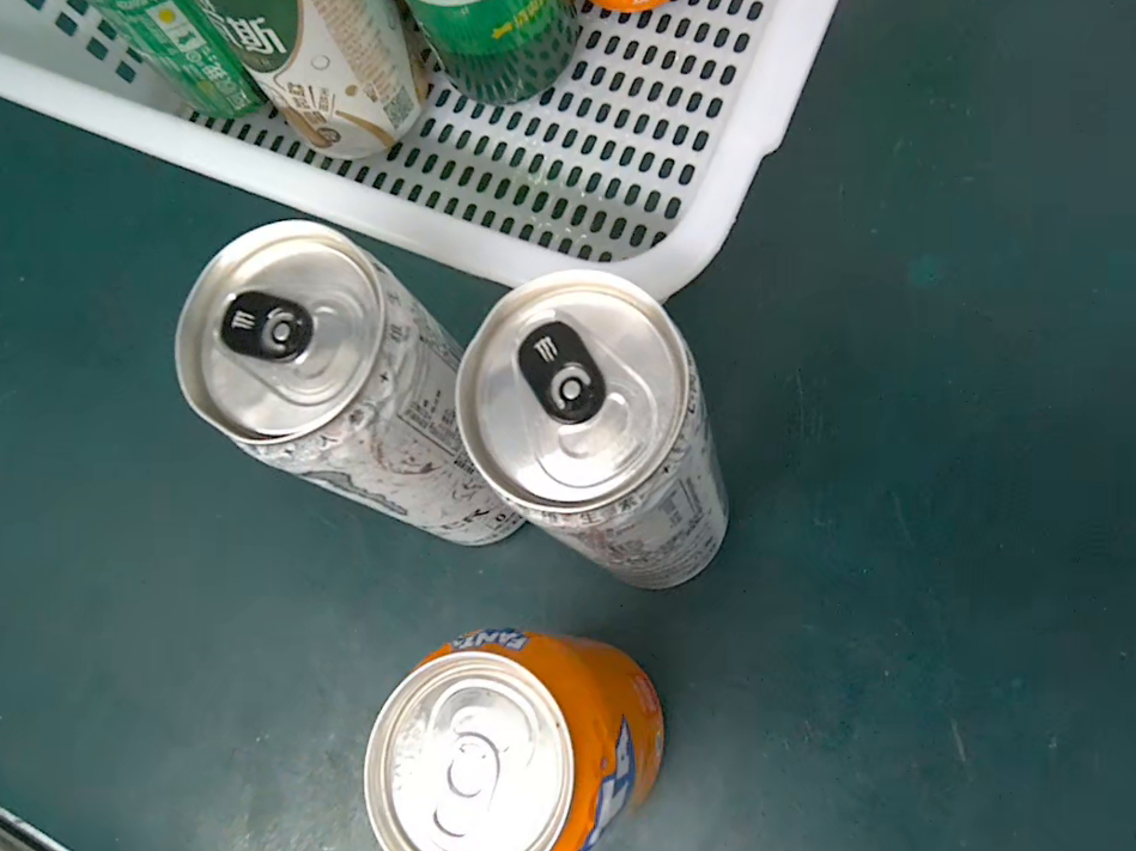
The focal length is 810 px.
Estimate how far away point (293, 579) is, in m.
0.343
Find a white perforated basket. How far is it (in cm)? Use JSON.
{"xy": [614, 168], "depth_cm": 36.0}
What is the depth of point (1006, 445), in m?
0.315
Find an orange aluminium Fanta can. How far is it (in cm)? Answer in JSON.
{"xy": [518, 736], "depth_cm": 20.0}
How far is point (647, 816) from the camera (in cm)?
30.4
